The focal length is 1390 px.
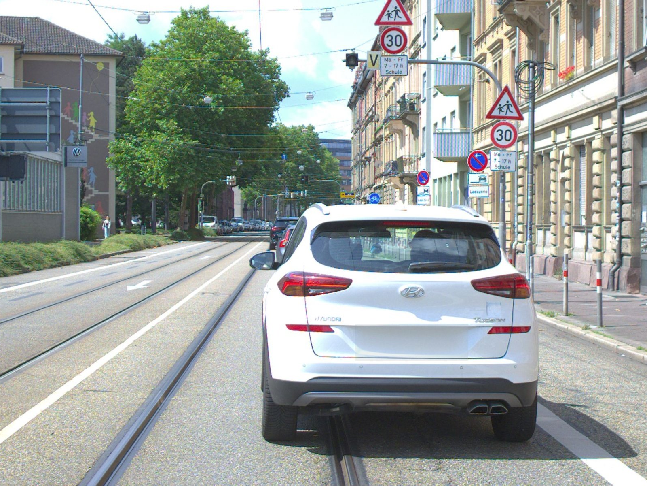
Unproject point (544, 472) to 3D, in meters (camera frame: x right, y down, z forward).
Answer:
(1.39, 1.43, 8.69)

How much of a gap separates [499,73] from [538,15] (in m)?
12.3

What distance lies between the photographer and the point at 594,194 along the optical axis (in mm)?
34657

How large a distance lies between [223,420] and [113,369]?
3551 mm

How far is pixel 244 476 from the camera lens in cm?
841

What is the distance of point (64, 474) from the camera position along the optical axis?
835 centimetres

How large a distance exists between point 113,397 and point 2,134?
4773cm

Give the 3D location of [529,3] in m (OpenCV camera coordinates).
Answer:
(5.60, -6.48, 37.69)

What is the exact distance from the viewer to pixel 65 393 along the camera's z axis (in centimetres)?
1205

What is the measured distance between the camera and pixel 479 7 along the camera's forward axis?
53125mm

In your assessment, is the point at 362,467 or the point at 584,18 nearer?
the point at 362,467

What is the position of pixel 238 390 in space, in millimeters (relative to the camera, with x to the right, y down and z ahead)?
(-783, 1350, 12772)

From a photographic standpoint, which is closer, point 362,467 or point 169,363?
point 362,467

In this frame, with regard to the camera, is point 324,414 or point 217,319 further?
point 217,319

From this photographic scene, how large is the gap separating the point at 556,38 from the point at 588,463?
98.5ft

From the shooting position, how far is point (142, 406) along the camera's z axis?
37.9ft

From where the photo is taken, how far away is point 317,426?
356 inches

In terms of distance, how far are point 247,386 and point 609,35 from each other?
21.2 metres

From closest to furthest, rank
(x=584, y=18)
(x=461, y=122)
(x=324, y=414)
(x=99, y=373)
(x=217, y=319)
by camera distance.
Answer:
(x=324, y=414) → (x=99, y=373) → (x=217, y=319) → (x=584, y=18) → (x=461, y=122)

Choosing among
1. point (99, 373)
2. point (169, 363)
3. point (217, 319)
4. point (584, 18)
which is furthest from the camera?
point (584, 18)

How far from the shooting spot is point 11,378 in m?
13.3

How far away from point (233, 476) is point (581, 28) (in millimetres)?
28699

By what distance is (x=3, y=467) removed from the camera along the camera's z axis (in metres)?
8.52
